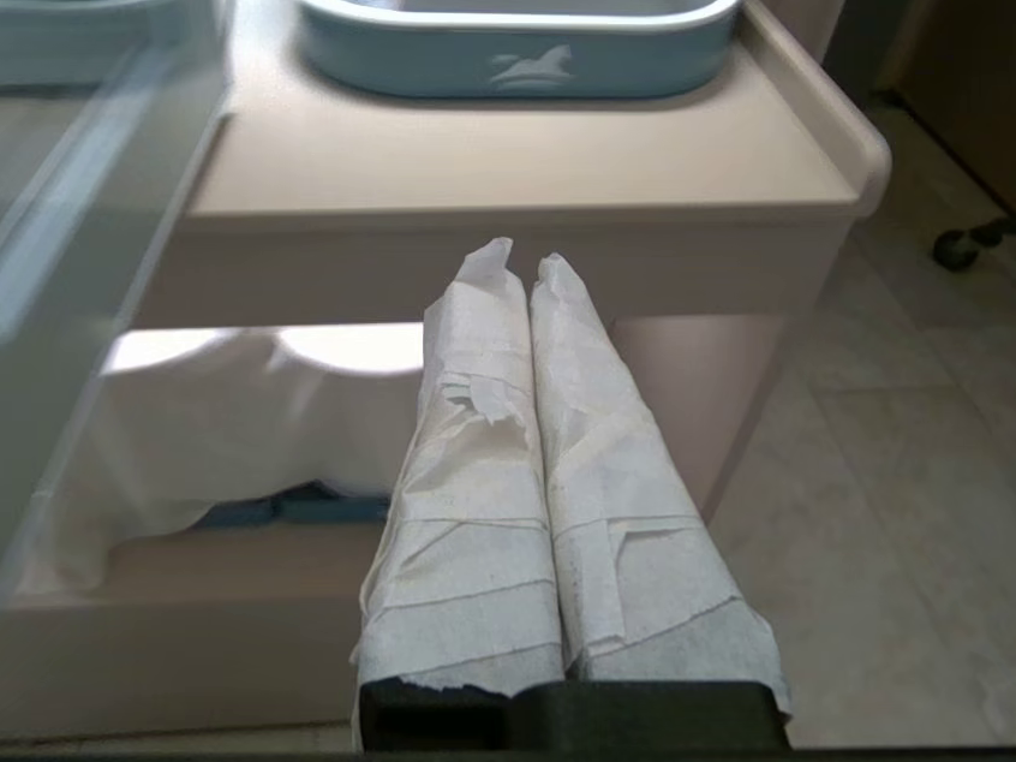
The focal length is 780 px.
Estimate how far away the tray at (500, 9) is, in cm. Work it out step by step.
True span ≈ 31.3 cm
Opposite edges: (302, 9), (739, 9)
Apparent span = 739 - 302 = 437 px
Distance from the camera = focal length × true span / apparent span = 780 × 31.3 / 437 = 55.9 cm
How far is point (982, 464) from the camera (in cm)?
147.7
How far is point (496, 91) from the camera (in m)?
0.564
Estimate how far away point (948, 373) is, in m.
1.618
